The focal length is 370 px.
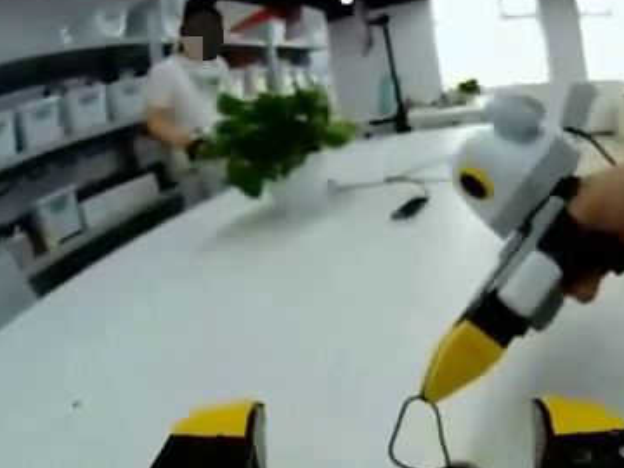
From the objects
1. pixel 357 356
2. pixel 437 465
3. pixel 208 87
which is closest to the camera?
pixel 437 465

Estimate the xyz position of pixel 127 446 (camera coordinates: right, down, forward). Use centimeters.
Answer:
(-18.9, 19.6, 27.9)

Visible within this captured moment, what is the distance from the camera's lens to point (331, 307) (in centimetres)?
43.1

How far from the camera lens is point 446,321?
0.343 meters

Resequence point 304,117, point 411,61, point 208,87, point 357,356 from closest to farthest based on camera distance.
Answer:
point 357,356, point 304,117, point 208,87, point 411,61

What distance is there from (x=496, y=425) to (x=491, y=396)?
1.20 inches

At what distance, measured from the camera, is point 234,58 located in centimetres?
326.6

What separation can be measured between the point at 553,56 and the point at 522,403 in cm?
523.5

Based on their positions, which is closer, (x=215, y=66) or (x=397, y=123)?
(x=215, y=66)

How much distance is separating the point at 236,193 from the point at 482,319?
1.251m

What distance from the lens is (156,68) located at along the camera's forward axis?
143.5cm

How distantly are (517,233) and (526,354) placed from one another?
0.120 meters

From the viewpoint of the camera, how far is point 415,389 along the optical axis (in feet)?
0.892

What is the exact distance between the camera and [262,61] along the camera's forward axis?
137.53 inches

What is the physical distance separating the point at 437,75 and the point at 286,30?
2.245 meters

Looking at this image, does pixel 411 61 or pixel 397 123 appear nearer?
pixel 397 123

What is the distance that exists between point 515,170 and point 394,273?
29.5cm

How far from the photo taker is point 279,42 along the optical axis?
11.063ft

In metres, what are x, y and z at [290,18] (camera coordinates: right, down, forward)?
(-0.375, -2.531, 3.847)

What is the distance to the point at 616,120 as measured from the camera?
3.561 metres

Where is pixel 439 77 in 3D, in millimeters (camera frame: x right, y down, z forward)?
(1698, -2219, 4598)

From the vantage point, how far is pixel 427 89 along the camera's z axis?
472.8cm

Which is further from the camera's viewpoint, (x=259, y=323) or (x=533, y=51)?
(x=533, y=51)
